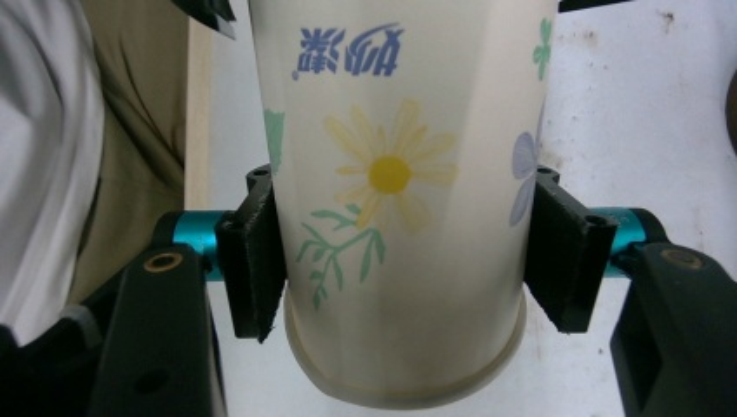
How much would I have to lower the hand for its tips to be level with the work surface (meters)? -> 0.081 m
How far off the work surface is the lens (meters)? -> 0.192 m
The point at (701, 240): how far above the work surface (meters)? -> 0.000 m
